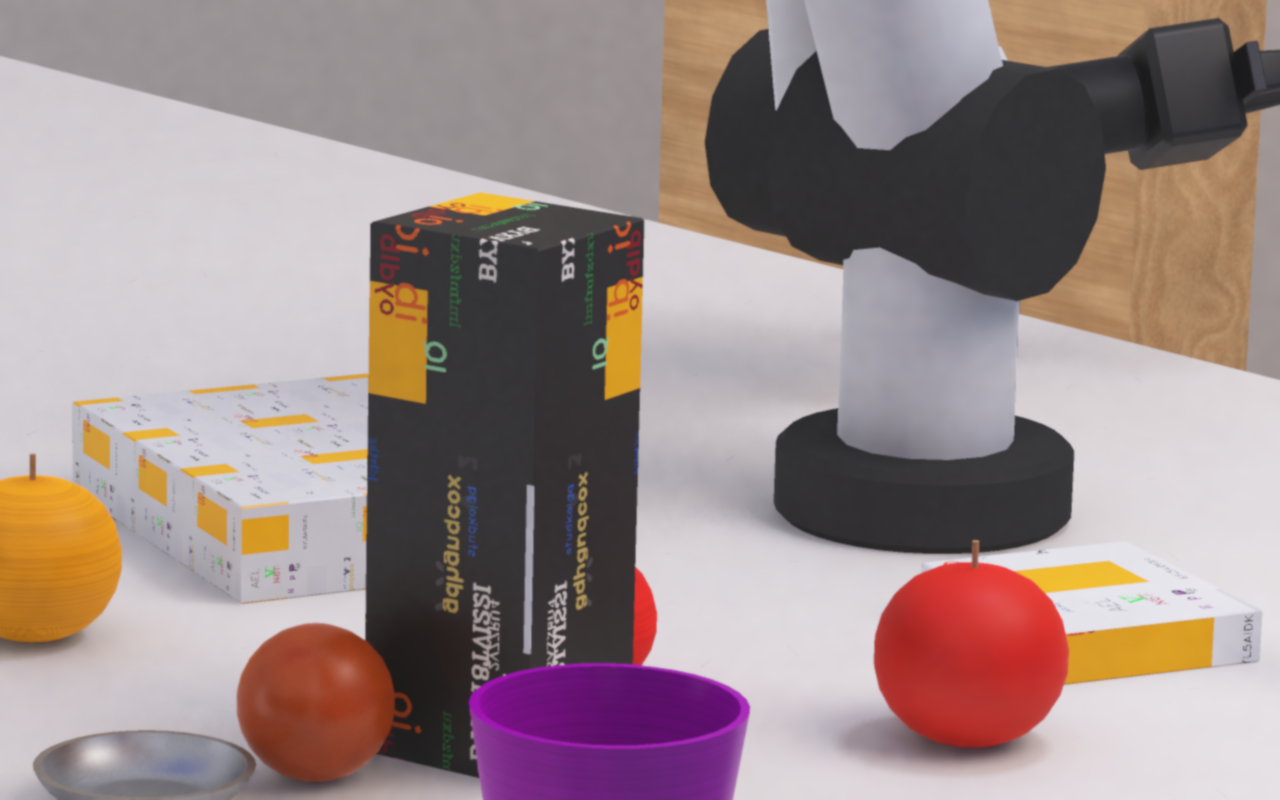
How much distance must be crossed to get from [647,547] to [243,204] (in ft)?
2.332

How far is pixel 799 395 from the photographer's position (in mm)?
2371

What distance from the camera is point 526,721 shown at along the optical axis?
163.1 centimetres

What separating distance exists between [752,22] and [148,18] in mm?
1361

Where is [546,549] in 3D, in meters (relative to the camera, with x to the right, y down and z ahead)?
(-0.033, 0.053, 1.779)

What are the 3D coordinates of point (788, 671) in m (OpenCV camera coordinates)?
(0.057, 0.105, 1.941)

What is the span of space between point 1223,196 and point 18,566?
1.750m

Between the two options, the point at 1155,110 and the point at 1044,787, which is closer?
the point at 1044,787

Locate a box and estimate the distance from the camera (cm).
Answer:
(1135, 612), 195.4 cm

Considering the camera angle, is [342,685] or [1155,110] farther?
[1155,110]

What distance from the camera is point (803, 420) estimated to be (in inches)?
85.90

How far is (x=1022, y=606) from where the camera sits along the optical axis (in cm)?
183.0

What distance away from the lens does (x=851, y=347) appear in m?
2.132

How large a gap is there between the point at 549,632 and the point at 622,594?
1.87 inches

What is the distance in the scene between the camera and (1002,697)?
182.3 centimetres

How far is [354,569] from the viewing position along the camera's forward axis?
6.660 ft

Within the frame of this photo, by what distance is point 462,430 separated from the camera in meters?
1.778

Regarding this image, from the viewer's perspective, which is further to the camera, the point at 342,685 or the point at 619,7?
the point at 619,7
